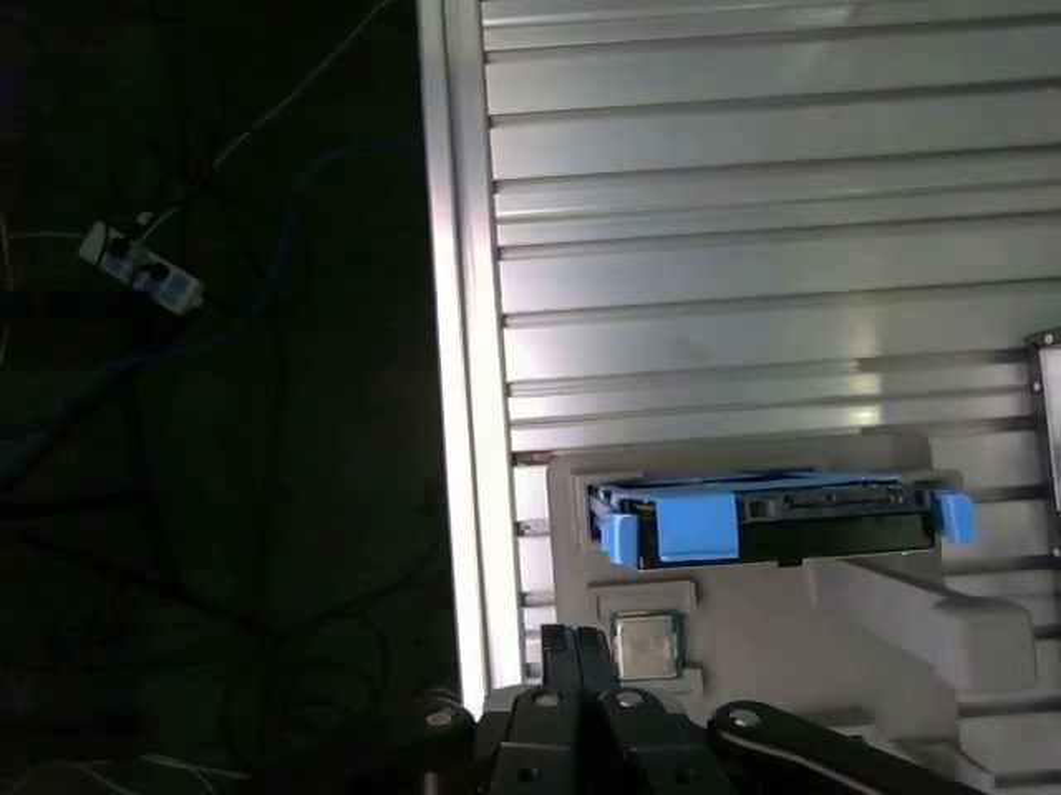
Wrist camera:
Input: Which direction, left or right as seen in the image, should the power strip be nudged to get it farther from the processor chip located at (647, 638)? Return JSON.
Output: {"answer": "left"}
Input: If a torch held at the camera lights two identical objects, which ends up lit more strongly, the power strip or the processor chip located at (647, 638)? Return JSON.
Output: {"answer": "the processor chip"}
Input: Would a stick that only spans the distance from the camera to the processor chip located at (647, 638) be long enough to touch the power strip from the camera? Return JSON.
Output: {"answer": "no"}
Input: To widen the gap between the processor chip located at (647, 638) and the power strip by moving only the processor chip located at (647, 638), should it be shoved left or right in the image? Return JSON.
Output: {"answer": "right"}
